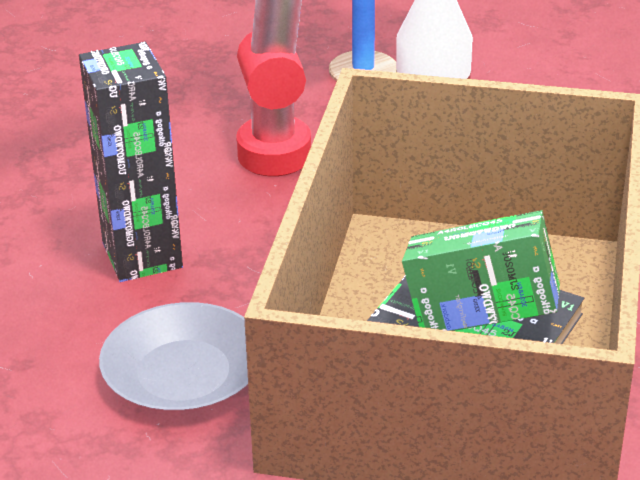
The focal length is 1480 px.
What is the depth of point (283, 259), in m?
1.22
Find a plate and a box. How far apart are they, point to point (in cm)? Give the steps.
Plate: at (177, 356), depth ≈ 137.2 cm
Box: at (132, 159), depth ≈ 139.5 cm
Difference in the image plane ≈ 19.0 cm
Depth difference = 139.5 - 137.2 = 2.3 cm
Total distance = √(difference in the image plane² + depth difference²) = √(19.0² + 2.3²) = 19.1 cm
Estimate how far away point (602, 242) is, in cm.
150.7
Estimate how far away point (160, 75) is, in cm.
135.8
